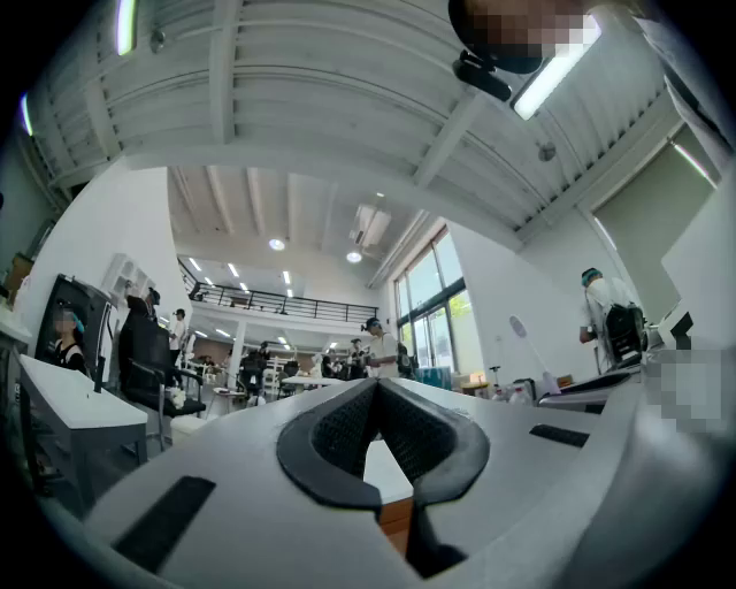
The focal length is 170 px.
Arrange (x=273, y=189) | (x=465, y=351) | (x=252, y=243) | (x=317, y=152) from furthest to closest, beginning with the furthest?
(x=252, y=243), (x=273, y=189), (x=465, y=351), (x=317, y=152)

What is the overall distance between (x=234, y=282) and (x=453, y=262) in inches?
290.61

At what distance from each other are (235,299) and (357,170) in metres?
6.176

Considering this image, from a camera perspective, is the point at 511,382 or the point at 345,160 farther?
the point at 511,382

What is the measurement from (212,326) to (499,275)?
8105 mm

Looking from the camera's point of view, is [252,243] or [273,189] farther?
[252,243]

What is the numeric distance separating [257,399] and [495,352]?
3.373 m

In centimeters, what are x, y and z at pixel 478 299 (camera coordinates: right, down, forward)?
(187.4, 11.0, 272.7)

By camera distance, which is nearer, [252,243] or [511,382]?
[511,382]

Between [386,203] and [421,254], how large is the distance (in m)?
1.828

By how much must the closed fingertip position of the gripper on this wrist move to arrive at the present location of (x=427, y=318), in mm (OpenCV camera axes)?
(1523, 620, 4452)

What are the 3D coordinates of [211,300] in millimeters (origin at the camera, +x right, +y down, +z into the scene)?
(-5534, 259, 4753)

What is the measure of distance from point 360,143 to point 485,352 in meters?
3.238

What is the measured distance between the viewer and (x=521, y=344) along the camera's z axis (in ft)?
6.297

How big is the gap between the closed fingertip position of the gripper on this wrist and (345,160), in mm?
1587

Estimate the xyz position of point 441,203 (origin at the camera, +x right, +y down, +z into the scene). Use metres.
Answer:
(0.684, -0.883, 1.514)

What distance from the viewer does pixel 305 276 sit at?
230.48 inches

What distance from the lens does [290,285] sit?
6110mm

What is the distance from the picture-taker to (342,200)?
458.6cm

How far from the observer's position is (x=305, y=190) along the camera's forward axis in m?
4.317

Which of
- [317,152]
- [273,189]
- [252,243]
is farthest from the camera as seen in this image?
[252,243]

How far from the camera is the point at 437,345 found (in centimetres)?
404.0

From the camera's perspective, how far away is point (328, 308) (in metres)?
5.888

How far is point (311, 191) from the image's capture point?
4.365 meters

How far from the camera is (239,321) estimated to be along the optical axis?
4.662 m

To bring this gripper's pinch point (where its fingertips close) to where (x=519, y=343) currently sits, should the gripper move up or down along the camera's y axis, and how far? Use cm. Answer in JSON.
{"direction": "down", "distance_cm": 65.2}

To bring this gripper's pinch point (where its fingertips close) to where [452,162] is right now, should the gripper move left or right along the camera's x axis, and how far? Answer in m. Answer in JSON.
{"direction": "right", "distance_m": 0.776}
